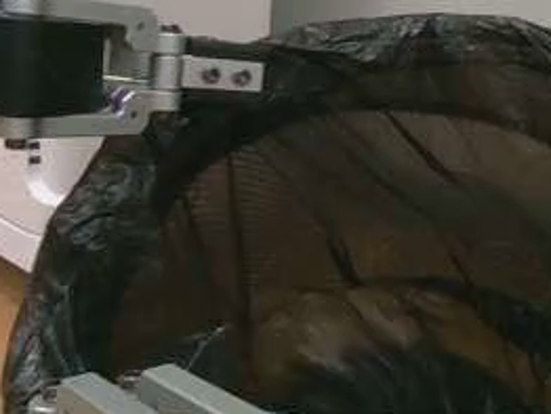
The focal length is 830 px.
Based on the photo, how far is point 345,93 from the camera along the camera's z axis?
11.70 inches

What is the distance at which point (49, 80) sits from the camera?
0.862ft

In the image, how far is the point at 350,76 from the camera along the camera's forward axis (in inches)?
11.48

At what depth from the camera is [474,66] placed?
0.284 metres

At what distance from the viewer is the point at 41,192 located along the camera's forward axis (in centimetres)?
78.1

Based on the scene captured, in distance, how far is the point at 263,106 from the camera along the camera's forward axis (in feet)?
0.988

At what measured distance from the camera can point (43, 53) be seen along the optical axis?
261 millimetres

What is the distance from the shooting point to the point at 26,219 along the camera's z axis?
800 millimetres

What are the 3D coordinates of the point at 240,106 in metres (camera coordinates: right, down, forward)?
(-0.012, -0.036, 0.299)

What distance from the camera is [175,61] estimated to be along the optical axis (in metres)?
0.276
